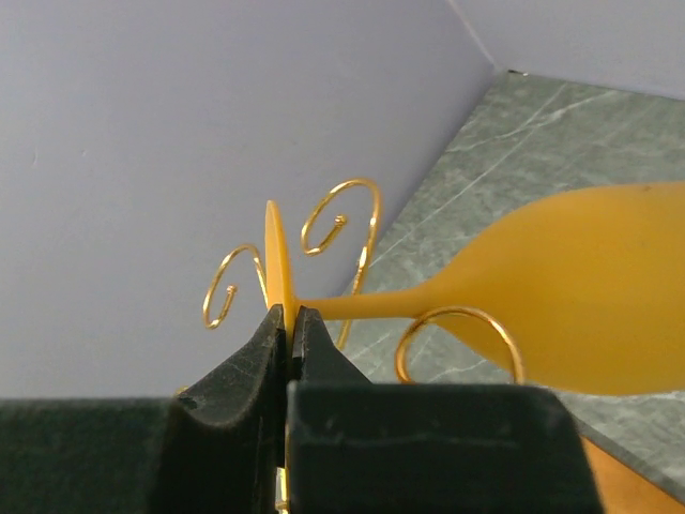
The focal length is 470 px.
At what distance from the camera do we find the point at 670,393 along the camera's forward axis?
38.7 centimetres

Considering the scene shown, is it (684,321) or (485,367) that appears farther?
(485,367)

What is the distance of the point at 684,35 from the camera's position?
40.7 centimetres

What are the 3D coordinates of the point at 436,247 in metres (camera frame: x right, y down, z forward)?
(0.125, -0.012, 0.634)

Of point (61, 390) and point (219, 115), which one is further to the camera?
point (61, 390)

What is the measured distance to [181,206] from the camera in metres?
0.60

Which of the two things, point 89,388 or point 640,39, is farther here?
point 89,388

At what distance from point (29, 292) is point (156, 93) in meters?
0.30

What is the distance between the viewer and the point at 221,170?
0.60 metres

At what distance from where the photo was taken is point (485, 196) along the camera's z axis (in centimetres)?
60.7

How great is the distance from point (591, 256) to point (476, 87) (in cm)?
61.5

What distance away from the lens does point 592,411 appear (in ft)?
1.38

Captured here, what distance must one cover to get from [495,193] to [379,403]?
1.973 ft

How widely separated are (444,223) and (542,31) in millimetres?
252

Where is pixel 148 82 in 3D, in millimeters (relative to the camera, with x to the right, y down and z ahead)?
(-225, -201, 521)

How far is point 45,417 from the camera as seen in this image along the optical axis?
31 mm

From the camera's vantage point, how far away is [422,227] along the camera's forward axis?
26.26 inches

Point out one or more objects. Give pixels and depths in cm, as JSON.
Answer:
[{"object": "orange bowl", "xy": [625, 285], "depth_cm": 14.7}]
